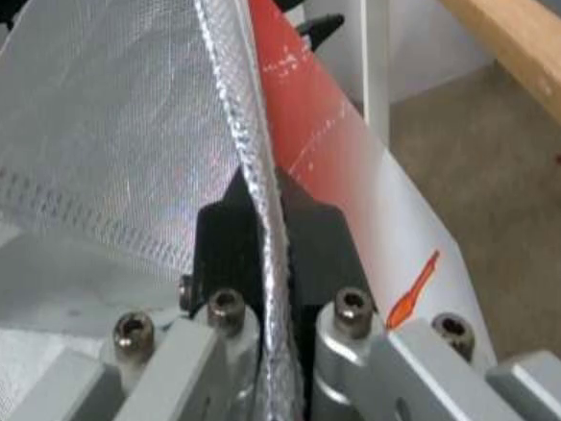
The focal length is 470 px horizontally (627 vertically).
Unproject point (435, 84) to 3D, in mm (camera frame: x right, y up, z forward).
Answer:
(509, 315, 1587)

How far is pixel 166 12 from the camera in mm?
165

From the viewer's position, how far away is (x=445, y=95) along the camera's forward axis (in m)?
1.553

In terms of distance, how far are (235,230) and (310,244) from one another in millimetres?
18

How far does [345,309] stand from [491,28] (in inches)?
13.03

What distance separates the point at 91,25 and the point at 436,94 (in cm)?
153.2

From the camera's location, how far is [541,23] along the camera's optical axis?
34.8 cm

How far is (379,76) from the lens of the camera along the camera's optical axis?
998mm

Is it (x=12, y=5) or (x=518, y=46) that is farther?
(x=12, y=5)

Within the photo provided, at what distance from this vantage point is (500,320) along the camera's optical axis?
3.475ft

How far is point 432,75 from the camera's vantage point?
1569 millimetres

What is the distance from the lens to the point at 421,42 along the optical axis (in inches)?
58.95

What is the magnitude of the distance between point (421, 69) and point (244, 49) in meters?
1.532

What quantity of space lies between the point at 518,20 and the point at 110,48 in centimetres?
31.0

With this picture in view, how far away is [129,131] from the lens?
0.585ft

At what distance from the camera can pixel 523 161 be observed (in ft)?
4.306

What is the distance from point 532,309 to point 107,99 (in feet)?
3.558

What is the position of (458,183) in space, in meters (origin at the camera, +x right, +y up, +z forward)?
(0.479, 0.058, 1.320)

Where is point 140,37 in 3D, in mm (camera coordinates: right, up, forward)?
(-52, 49, 167)
